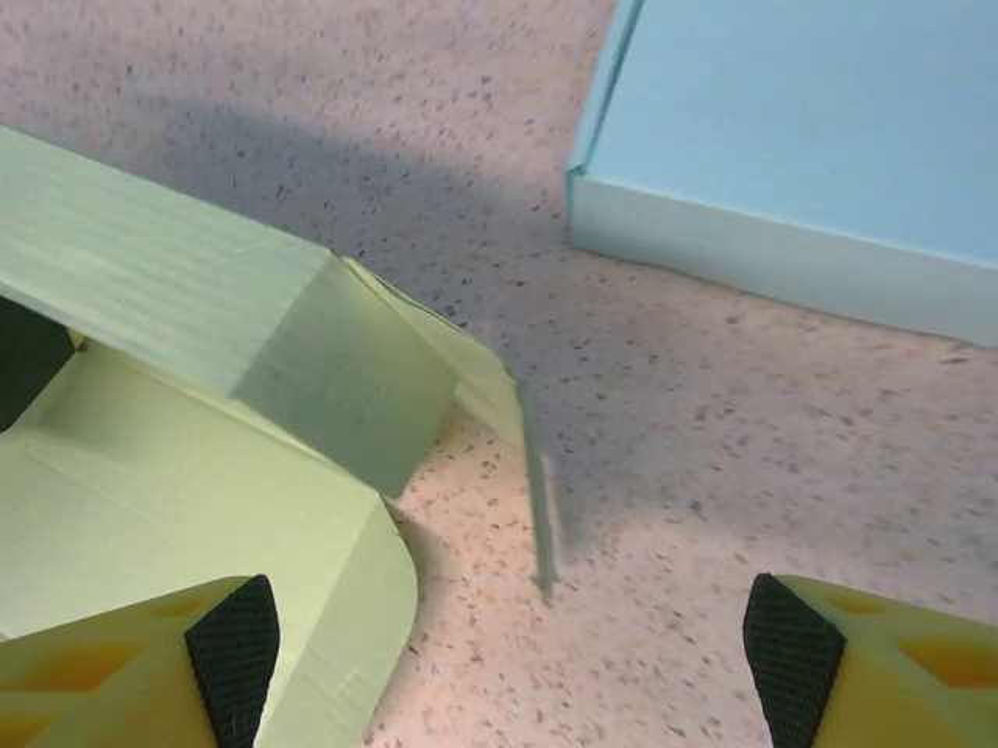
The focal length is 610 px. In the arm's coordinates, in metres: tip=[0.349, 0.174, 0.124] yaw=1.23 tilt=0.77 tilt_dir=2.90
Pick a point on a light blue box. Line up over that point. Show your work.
Light blue box: at (777, 148)
Spot straight below the gripper: (543, 590)
Gap right in the picture ≈ 0.078 m
Gap up in the picture ≈ 0.131 m
Picture right, in the arm's axes = (cos(yaw), sin(yaw)) = (cos(1.23), sin(1.23)) = (0.334, 0.942)
Picture up, in the arm's axes = (-sin(yaw), cos(yaw)) = (-0.942, 0.334)
Move = gap right · picture right + gap up · picture up = 0.078 · (0.334, 0.942) + 0.131 · (-0.942, 0.334) = (-0.097, 0.117) m
New position = tip + move = (0.349, 0.174) + (-0.097, 0.117) = (0.252, 0.291) m
Length of the move = √((-0.097)² + 0.117²) = 0.152 m
Lined up before the move (within 0.02 m)? 0.152 ≥ 0.02, so no
